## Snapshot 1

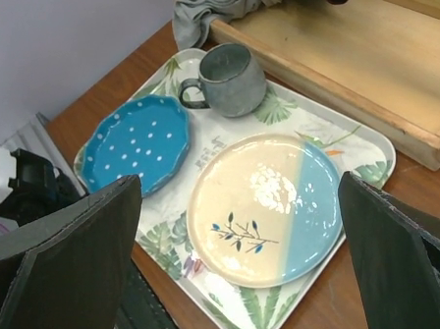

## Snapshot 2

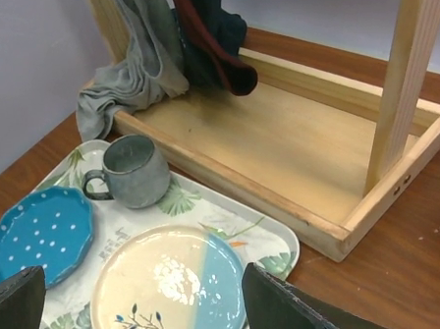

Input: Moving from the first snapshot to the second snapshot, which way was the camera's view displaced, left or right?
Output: Right
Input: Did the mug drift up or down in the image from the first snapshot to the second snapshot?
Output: Down
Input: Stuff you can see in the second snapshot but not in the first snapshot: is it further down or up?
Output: Up
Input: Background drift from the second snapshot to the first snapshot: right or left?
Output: Right
